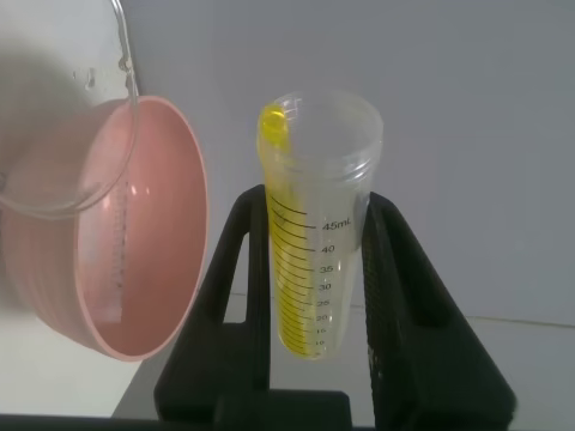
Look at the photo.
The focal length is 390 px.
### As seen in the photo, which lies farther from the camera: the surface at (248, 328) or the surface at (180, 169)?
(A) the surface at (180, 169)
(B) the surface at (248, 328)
(A)

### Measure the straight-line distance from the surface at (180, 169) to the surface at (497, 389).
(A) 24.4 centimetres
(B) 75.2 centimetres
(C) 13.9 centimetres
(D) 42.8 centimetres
(A)

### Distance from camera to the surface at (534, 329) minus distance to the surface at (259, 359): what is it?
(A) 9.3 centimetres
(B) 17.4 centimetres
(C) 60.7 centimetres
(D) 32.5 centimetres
(D)

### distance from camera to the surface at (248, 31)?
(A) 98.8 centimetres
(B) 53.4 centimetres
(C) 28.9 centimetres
(C)

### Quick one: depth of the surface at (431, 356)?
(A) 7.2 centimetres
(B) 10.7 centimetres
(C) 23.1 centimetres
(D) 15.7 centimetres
(A)

